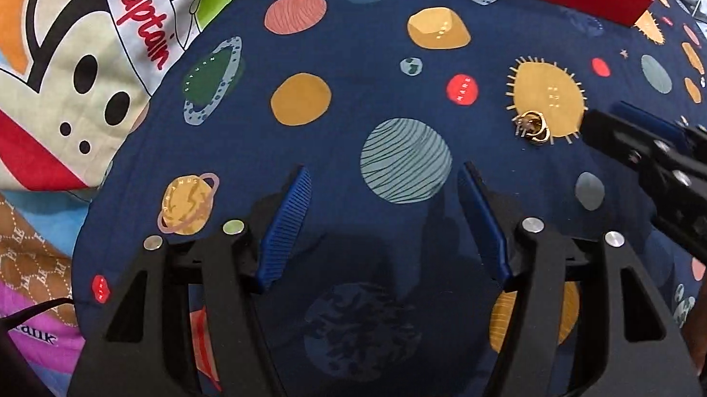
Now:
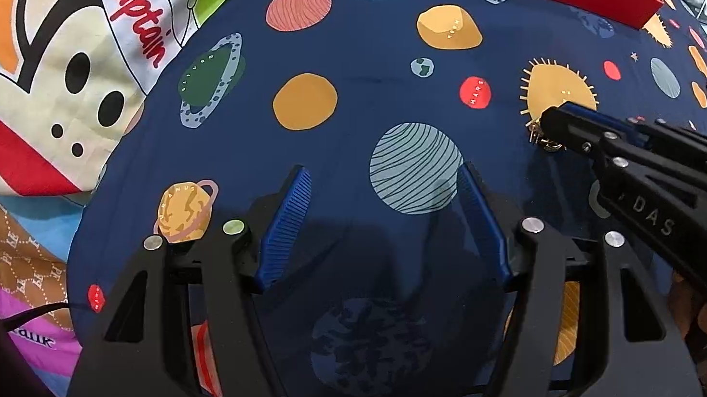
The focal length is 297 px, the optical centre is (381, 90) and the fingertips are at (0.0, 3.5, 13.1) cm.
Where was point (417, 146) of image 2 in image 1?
[406, 140]
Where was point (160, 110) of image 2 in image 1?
[164, 109]
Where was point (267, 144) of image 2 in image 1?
[265, 139]
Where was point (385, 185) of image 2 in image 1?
[375, 176]
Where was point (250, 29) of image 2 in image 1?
[249, 32]
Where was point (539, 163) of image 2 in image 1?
[525, 156]
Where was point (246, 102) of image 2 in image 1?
[245, 101]
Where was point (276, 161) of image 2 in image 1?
[274, 155]
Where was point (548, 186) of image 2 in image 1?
[534, 178]
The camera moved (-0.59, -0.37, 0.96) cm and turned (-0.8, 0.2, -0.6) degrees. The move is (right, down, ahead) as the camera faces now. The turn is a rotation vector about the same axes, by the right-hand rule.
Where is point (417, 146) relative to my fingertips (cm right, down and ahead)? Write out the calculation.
Match in image 1: (406, 140)
Lens distortion: small
Corrected for the turn = (406, 140) rotated by (0.8, -0.2, 0.6) degrees = (404, 136)
Shift in x = 404 - 417 = -13 px
Pixels from centre = 404 - 381 = 23 px
Depth = (focal length * move right - pixels from centre * move ahead) / shift = (297 * (-0.59) - 23 * 0.96) / (-13) = (-175.23 - 22.08) / (-13) = -197.31 / (-13) = 15.2 cm
Right of the camera = (x - centre x) * depth / focal length = (417 - 381) * 15.2 / 297 = 1.8 cm
Down from the camera = (y - centre y) * depth / focal length = (146 - 90) * 15.2 / 297 = 2.9 cm
From the fingertips = (right, down, depth) - fingertips = (1.8, 2.9, 15.2) - (0.0, 3.5, 13.1) = (1.8, -0.6, 2.1) cm
Between the fingers? no
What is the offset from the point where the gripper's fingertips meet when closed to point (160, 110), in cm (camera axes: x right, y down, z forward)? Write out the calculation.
Match in image 1: (164, 109)
Lens distortion: too large to triangulate
Estimated depth ~ 14.8 cm
Right of the camera ~ -13.9 cm
Down from the camera ~ 1.2 cm
From the fingertips = (right, down, depth) - fingertips = (-13.9, 1.2, 14.8) - (0.0, 3.5, 13.1) = (-13.9, -2.3, 1.7) cm
Between the fingers? no
